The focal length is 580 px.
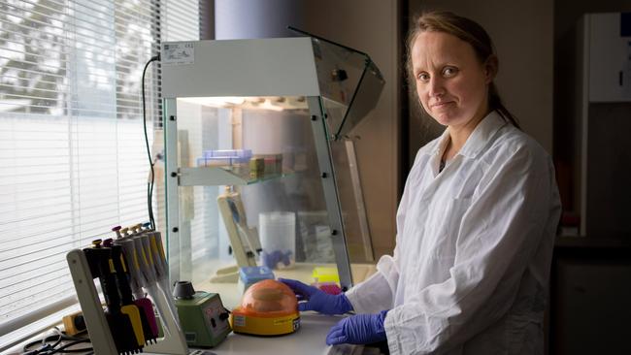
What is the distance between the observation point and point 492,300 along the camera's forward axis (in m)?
1.46

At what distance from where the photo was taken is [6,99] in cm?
162

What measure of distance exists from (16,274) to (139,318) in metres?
0.59

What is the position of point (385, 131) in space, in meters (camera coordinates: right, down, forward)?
(0.38, -0.25, 3.12)

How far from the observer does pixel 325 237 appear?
7.08ft

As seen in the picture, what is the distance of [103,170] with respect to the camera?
6.93ft

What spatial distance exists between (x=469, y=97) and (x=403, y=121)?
2092 millimetres

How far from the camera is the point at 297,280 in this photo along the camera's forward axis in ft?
6.51

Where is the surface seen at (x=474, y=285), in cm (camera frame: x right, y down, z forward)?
(39, 27, 144)

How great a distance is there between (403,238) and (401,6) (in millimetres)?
1999

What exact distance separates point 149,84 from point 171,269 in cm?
95

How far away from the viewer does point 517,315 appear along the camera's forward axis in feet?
5.00

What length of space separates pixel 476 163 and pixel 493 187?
4.8 inches

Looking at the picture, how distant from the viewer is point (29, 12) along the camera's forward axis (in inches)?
67.2

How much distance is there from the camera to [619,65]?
335 cm

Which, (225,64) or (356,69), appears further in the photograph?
(356,69)

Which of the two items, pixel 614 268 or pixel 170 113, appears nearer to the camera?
pixel 170 113

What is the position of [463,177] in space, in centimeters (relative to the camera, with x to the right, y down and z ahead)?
(40, 0, 158)

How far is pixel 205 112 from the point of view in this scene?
6.65 feet

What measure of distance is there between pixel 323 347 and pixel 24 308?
90 centimetres

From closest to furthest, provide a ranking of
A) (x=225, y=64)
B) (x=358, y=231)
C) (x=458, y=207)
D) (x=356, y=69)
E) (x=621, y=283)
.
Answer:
(x=458, y=207) < (x=225, y=64) < (x=356, y=69) < (x=358, y=231) < (x=621, y=283)

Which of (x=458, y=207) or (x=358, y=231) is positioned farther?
(x=358, y=231)

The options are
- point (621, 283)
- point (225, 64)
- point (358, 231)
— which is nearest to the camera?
point (225, 64)
